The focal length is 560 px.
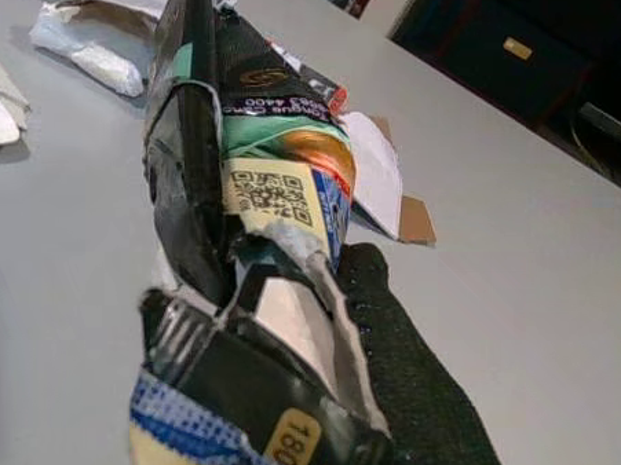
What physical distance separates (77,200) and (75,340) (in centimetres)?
7.0

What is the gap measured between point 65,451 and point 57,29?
0.755 ft

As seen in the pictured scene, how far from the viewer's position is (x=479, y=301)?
316mm

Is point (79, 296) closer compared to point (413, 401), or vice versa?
point (413, 401)

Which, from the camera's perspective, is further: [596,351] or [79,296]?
[596,351]

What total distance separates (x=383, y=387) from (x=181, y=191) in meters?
0.035

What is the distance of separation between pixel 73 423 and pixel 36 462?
15 mm

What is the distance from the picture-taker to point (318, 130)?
0.094 m

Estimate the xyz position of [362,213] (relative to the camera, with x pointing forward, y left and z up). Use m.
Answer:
(0.323, -0.029, 0.011)

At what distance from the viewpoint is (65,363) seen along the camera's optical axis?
6.47 inches

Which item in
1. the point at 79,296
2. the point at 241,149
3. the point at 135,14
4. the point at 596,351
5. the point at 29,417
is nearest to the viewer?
the point at 241,149

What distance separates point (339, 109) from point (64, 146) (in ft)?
0.782

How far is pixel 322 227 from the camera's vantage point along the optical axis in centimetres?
7.4

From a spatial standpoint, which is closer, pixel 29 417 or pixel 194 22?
pixel 194 22

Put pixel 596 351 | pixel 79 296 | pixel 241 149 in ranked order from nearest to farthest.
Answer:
pixel 241 149 < pixel 79 296 < pixel 596 351

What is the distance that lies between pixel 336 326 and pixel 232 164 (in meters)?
0.028

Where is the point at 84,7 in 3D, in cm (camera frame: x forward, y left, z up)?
(27.4, 11.7, 11.7)

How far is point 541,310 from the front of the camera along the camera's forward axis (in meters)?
0.343

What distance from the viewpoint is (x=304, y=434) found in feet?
0.191

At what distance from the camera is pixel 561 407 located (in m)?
0.279

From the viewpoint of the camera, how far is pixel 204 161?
0.072 m

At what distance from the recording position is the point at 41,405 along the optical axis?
0.152m

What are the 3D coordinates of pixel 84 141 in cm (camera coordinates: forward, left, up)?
(24.9, 10.6, 4.3)
